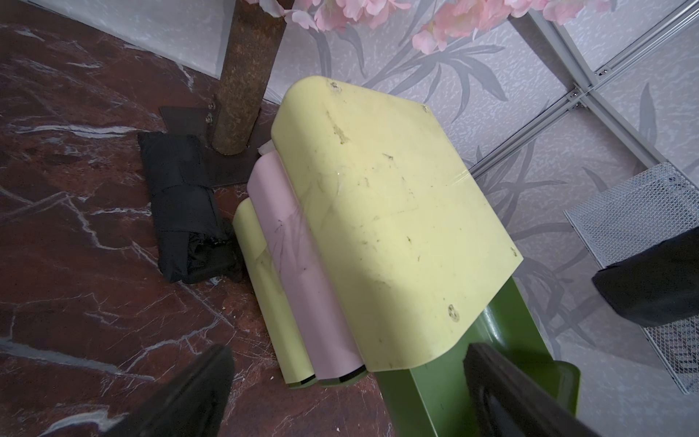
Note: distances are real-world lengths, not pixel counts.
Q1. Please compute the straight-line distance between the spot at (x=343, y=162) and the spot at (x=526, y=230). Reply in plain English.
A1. From the spot at (x=343, y=162) to the spot at (x=526, y=230) it is 79.2 centimetres.

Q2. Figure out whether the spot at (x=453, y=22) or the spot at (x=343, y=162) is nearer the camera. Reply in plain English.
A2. Between the spot at (x=343, y=162) and the spot at (x=453, y=22), the lens is nearest to the spot at (x=343, y=162).

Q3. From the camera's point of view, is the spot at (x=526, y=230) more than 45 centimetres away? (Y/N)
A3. Y.

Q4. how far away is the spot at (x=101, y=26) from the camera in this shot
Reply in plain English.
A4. Seen from the camera, the spot at (x=101, y=26) lies at a depth of 38.4 centimetres.

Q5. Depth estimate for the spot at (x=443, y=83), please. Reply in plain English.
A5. In this image, the depth of the spot at (x=443, y=83) is roughly 59.3 centimetres.

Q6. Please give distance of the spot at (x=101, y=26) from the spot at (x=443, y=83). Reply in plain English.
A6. Going straight from the spot at (x=101, y=26) to the spot at (x=443, y=83) covers 65.3 centimetres.

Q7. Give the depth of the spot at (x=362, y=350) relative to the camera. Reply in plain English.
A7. Measured from the camera, the spot at (x=362, y=350) is 15.9 centimetres away.

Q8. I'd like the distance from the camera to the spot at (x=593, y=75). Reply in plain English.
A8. The spot at (x=593, y=75) lies at roughly 60.3 centimetres from the camera.

